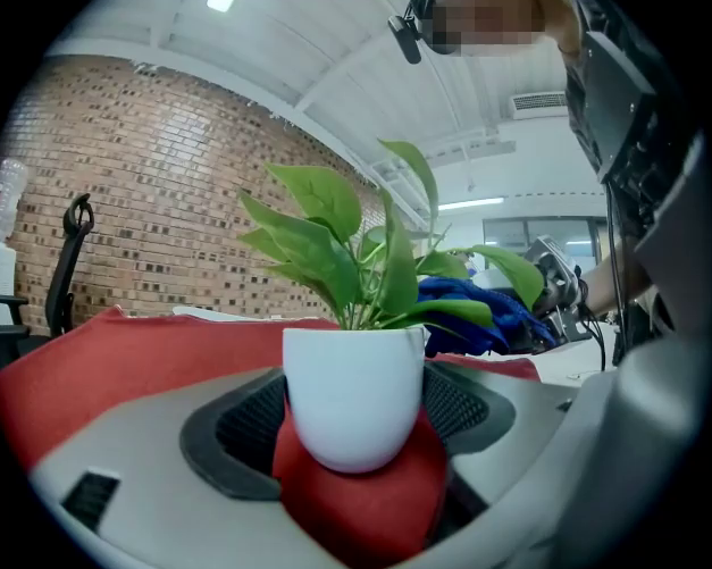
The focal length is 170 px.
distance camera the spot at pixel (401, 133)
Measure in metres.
1.920 m
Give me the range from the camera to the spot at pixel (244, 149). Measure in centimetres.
109.4 cm
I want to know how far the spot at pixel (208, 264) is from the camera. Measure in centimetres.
102.1 cm
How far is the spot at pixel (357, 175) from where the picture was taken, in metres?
2.244 m
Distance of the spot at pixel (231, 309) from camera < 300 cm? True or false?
true
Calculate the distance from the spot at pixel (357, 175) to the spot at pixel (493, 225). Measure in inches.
146.5 in
